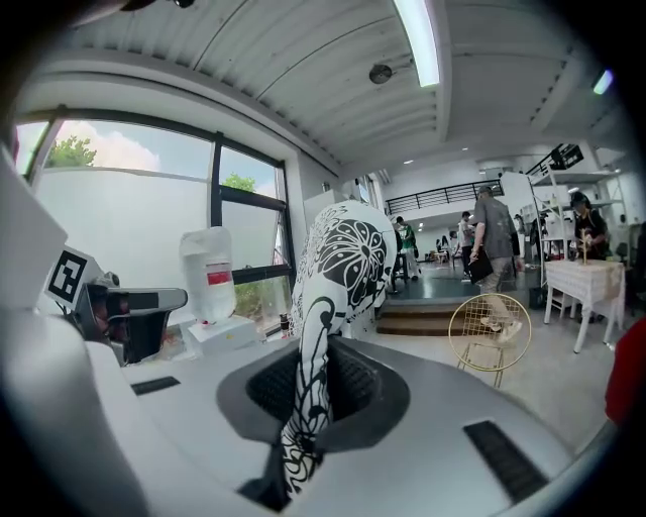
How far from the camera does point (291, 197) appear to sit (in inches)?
72.74

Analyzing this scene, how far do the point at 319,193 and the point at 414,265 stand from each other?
3268mm

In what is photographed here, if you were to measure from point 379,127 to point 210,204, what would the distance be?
2.346 m

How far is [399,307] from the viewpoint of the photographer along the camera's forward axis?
221.4cm

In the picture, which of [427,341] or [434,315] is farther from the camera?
[434,315]

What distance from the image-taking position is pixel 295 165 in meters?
1.782

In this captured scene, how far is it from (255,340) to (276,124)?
205.7 cm

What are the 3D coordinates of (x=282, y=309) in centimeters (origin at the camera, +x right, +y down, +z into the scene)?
(-47.9, 61.9, 189.1)

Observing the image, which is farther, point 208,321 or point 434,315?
point 434,315

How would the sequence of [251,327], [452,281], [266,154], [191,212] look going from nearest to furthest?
1. [251,327]
2. [191,212]
3. [266,154]
4. [452,281]

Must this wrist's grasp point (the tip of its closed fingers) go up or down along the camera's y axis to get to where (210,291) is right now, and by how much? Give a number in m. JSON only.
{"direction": "down", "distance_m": 0.086}

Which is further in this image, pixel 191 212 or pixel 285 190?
pixel 285 190

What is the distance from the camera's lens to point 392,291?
290.3cm

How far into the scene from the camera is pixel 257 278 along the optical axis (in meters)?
1.501

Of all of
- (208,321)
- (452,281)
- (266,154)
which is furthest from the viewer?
(452,281)

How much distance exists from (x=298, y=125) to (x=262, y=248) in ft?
5.432

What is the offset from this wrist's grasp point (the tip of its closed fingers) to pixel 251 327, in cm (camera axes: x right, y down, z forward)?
(-34.7, 29.4, 62.2)

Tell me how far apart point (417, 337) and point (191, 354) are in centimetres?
241.8

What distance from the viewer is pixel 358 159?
2438mm

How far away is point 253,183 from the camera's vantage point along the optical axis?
5.349 ft

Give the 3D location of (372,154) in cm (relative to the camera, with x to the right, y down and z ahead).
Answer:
(93.5, -185.8, 226.5)

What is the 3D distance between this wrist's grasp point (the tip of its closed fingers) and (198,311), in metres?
0.769

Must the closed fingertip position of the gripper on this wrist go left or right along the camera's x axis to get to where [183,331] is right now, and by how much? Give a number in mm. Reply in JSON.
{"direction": "left", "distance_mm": 1124}

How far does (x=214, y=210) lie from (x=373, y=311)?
2.342 metres

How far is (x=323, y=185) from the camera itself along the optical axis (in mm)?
1614

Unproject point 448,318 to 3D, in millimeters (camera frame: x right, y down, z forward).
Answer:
(1756, 774, 1636)

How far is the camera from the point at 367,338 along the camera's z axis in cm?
182.5
